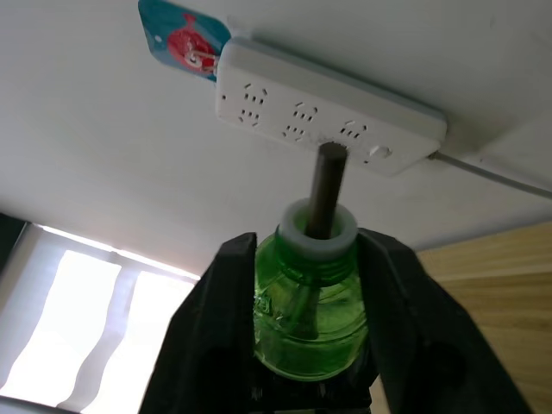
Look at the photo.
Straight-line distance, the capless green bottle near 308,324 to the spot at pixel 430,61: 21 cm.
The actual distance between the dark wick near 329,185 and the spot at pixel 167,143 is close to 41 cm.
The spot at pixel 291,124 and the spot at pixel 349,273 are 21 cm apart.
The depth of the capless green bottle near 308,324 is 10 cm.
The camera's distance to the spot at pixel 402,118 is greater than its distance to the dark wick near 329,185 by 17 cm.
